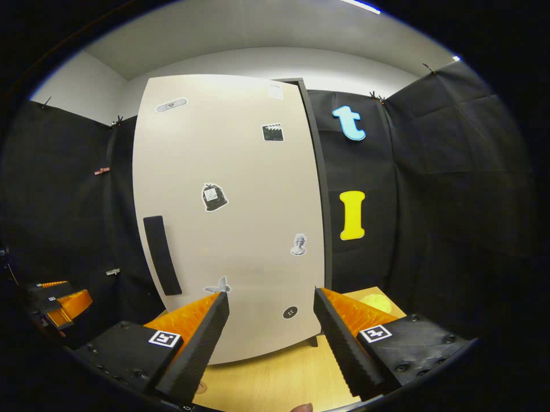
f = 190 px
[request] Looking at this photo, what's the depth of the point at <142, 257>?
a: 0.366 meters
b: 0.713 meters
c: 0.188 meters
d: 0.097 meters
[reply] b
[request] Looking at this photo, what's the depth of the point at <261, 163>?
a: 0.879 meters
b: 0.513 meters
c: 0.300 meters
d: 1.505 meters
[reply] c
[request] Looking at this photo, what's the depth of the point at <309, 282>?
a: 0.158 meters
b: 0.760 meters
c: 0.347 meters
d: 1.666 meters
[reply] c
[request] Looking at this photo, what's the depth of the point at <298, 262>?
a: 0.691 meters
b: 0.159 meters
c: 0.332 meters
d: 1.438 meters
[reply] c
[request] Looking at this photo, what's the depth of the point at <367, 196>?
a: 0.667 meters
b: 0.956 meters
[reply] b
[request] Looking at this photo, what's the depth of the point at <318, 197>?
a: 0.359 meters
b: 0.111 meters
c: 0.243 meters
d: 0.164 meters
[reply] a
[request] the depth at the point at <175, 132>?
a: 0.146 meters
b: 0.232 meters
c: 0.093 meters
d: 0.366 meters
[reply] b
